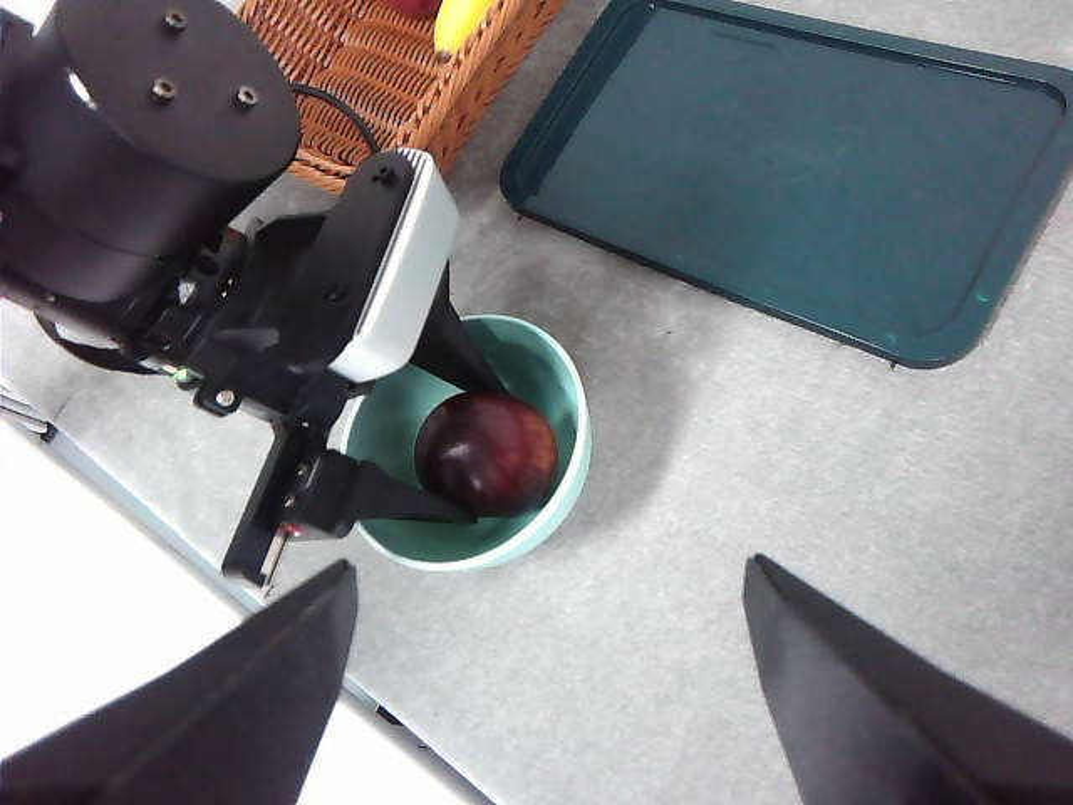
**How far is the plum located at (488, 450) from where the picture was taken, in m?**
~0.313 m.

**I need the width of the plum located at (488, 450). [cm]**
~6.2 cm.

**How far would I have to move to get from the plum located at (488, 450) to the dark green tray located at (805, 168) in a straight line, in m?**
~0.219 m.

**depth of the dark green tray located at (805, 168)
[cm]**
~38.4 cm.

